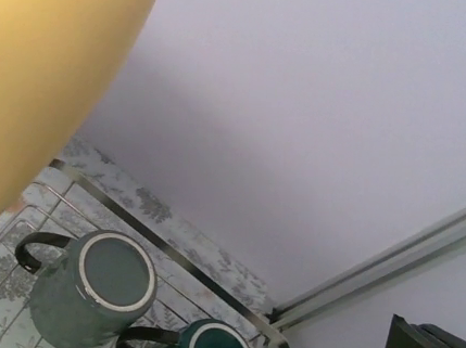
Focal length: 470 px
[request] The grey mug at [95, 287] width in m?
[reply] Probably around 0.115 metres.
